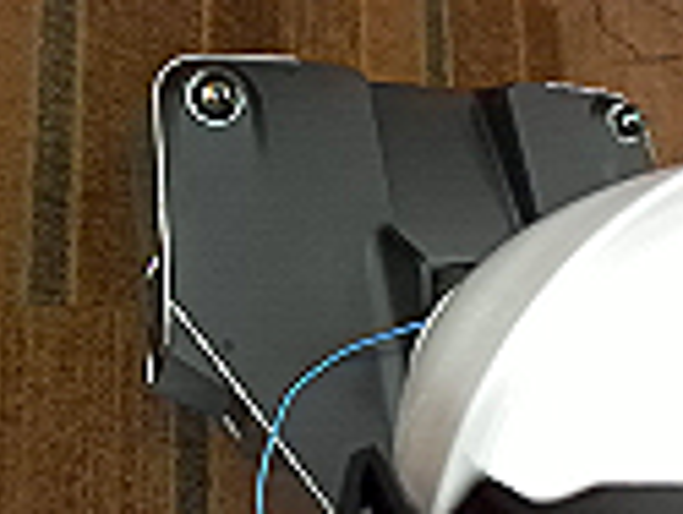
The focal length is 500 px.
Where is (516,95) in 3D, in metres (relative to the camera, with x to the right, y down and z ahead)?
(0.212, -0.196, 0.611)

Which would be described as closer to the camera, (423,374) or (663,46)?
(423,374)

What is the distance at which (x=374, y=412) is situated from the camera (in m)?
0.435

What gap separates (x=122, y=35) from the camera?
70.8cm

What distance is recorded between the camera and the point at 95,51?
692 mm

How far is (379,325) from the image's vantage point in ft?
1.507

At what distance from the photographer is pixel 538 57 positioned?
103.2cm

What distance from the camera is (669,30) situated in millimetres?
1203

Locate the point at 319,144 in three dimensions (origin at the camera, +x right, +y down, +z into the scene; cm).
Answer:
(-2.2, -11.1, 48.9)

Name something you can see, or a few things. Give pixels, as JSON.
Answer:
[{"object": "white bowl", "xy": [609, 341]}]

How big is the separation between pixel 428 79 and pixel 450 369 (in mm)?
838

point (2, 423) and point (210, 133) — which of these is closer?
point (210, 133)

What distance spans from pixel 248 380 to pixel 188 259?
0.373ft

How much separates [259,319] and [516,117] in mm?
400

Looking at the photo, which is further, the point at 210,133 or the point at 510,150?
the point at 510,150

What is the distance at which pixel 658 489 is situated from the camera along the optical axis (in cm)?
11.6

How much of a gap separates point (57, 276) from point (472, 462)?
63.7 centimetres

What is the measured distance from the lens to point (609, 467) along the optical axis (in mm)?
159
